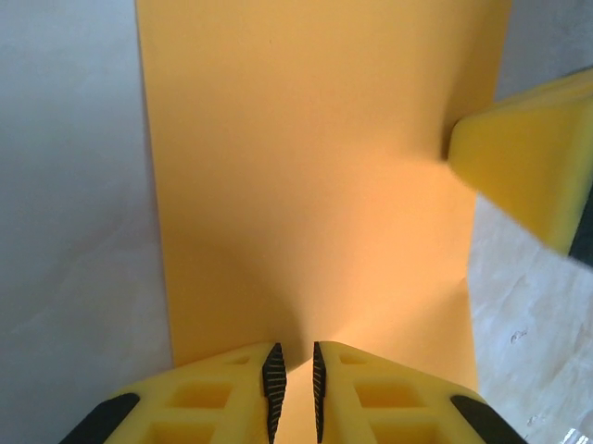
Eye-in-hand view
### For the paper at (306, 185) and the spot at (69, 278), which is farther from the camera?
The paper at (306, 185) is more distant.

### How far off is the spot at (182, 27) from whoever took this picture in cm?
That's 6.4cm.

### What distance separates the spot at (490, 206) from the camera in cm?
About 12.8cm.

### How distant is the paper at (306, 185) from the spot at (69, 278) in cm?
They're about 5.1cm apart.

### What's the camera depth reading for the spot at (587, 203) in cm?
7.5cm from the camera.

### Along the viewing direction, how far away is the spot at (283, 74) in cm?
Around 7.6cm.

